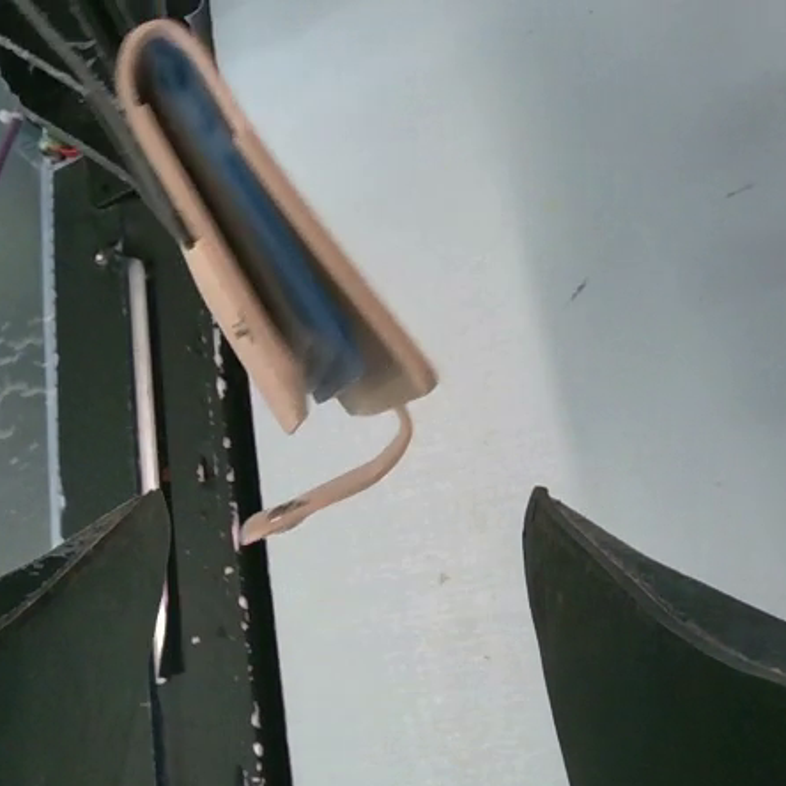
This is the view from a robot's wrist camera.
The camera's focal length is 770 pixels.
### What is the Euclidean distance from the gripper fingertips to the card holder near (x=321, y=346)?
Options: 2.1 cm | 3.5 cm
3.5 cm

